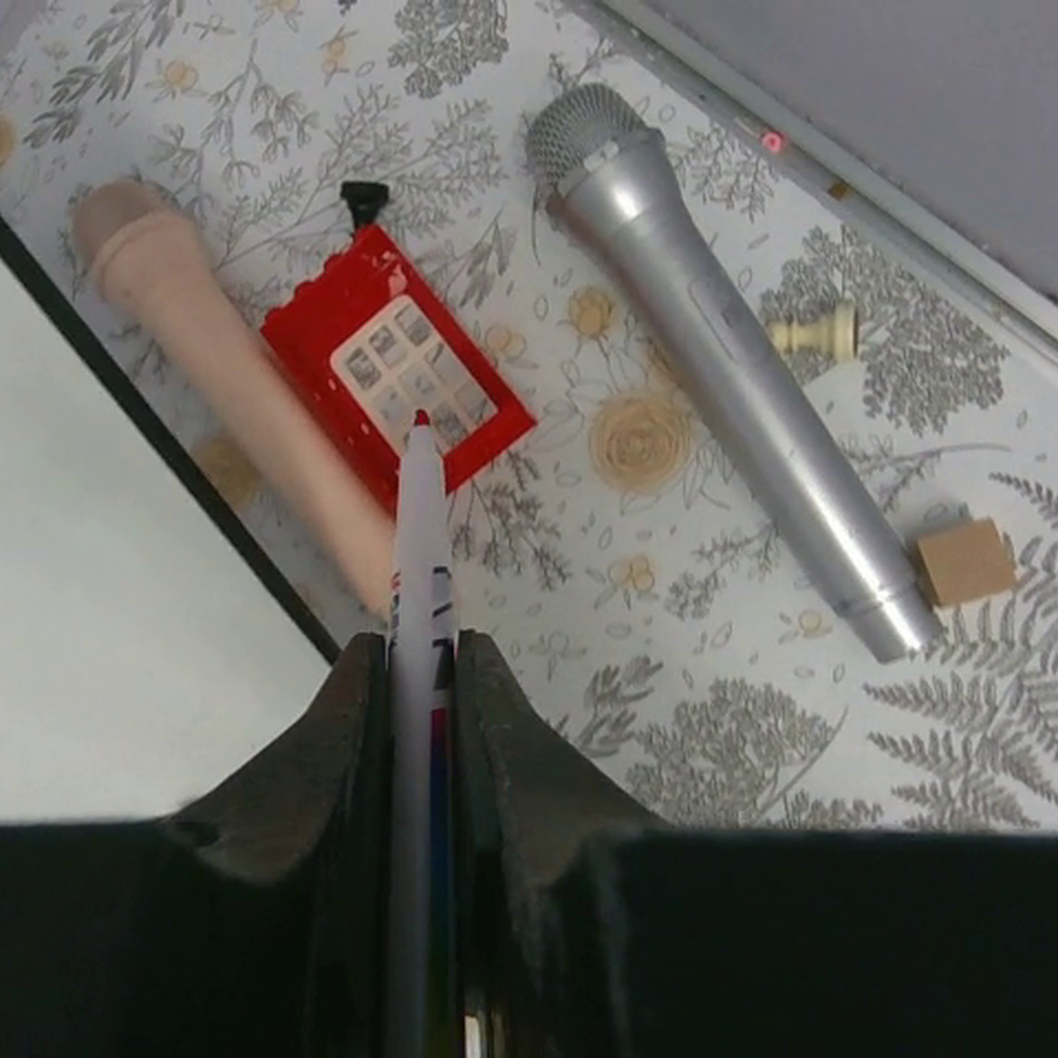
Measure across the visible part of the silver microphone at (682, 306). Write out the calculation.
Actual size ≈ 23.0 cm
Endpoints: (560, 98), (890, 659)
Size in the image = √((890 - 560)² + (659 - 98)²) = 651 px
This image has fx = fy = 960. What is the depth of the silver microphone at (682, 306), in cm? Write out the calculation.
Distance = focal length × actual size / size in the image = 960 × 23.0 / 651 = 33.9 cm
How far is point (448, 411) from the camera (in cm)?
39.3
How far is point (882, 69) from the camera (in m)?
0.322
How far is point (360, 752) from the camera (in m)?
0.096
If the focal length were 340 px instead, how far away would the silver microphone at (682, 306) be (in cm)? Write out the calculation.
Distance = focal length × actual size / size in the image = 340 × 23.0 / 651 = 12.0 cm
